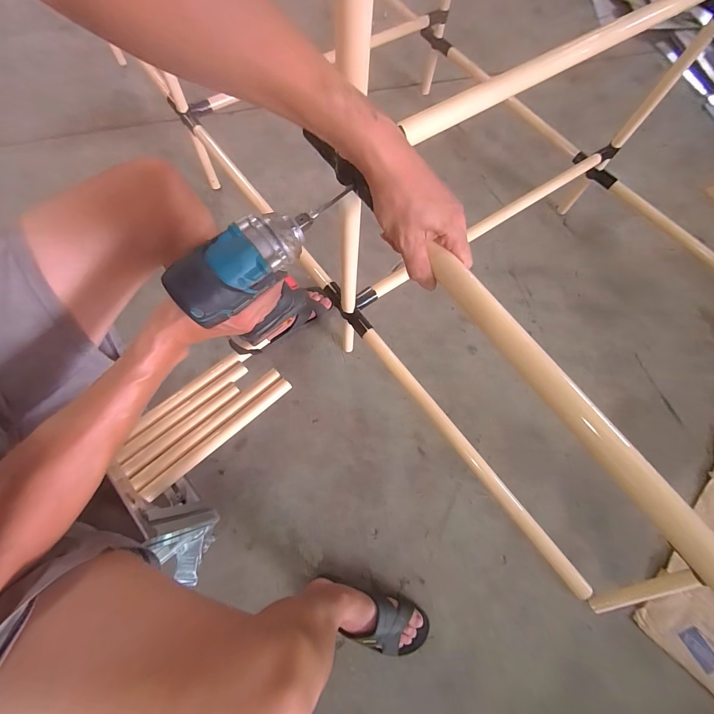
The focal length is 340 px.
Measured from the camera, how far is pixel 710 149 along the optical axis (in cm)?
122.4

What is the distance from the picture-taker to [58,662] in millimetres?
264

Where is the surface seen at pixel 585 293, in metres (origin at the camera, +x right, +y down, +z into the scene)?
(0.669, -0.186, 0.989)

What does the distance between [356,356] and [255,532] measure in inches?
18.41

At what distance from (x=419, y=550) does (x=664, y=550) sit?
0.541 m

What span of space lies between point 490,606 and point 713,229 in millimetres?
1370

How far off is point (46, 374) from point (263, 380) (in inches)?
13.11

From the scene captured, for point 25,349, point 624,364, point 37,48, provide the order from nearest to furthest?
point 25,349 < point 624,364 < point 37,48

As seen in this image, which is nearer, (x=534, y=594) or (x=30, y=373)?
(x=30, y=373)

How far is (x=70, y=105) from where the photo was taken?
3.705 ft

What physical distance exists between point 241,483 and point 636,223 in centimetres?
136.3

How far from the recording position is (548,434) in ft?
2.715

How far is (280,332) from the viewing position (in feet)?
2.773

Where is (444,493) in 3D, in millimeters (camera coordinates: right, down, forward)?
(202, 316, 780)

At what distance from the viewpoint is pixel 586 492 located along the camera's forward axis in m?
0.796

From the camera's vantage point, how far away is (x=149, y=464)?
2.022 feet

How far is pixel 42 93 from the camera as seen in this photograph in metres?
1.125

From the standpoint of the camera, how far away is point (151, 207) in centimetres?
41.1

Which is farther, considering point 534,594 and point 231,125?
point 231,125

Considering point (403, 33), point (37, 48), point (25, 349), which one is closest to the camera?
point (25, 349)

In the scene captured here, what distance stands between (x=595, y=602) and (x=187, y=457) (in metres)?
0.861

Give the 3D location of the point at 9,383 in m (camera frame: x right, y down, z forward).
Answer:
(-0.383, 0.029, 0.372)

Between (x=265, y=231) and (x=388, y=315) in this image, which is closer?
(x=265, y=231)
